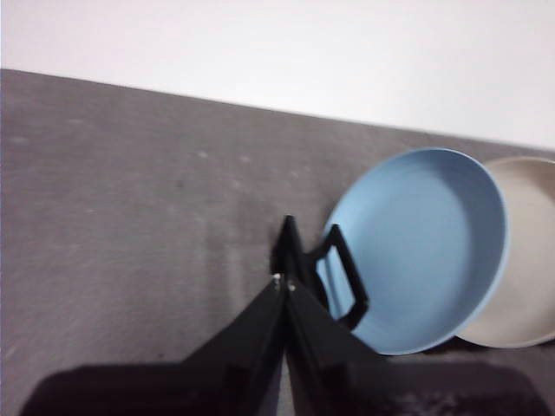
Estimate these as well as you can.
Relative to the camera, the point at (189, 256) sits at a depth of 435 millimetres.
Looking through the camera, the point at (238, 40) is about 693 millimetres away.
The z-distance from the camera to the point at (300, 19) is 686 millimetres.
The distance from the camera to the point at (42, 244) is 401 millimetres.
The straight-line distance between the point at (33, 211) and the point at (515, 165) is 526 millimetres.
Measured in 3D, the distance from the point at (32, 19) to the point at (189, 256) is 493 millimetres.
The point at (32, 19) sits 620 millimetres from the camera.
